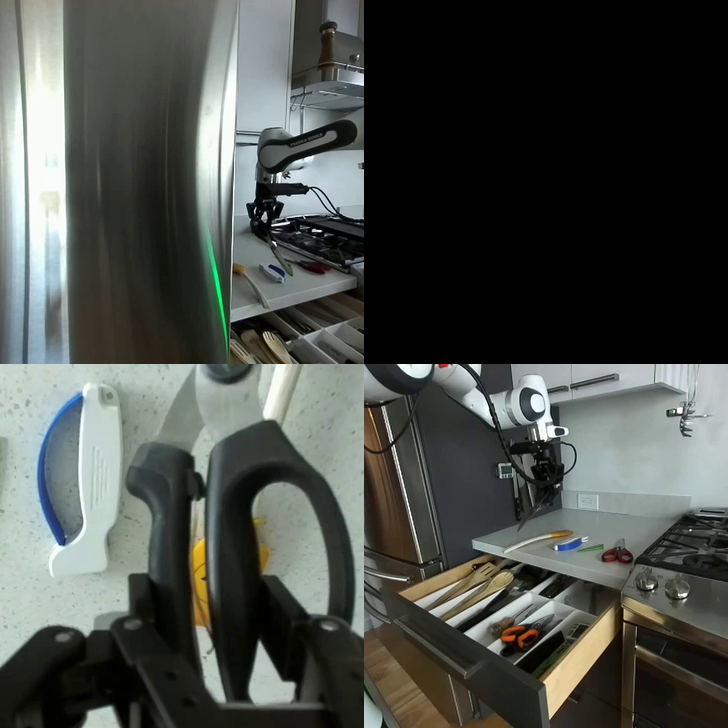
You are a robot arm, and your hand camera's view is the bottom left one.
| depth margin the spot at pixel (296, 526) over the black scissors near (235, 515) | 21 centimetres |
| depth margin the spot at pixel (10, 560) over the spot at pixel (251, 428) | 19 centimetres |
| spatial distance the spot at pixel (320, 401) to the black scissors near (235, 515) | 21 centimetres |
| the spot at pixel (140, 407) z distance from camera | 31 centimetres |
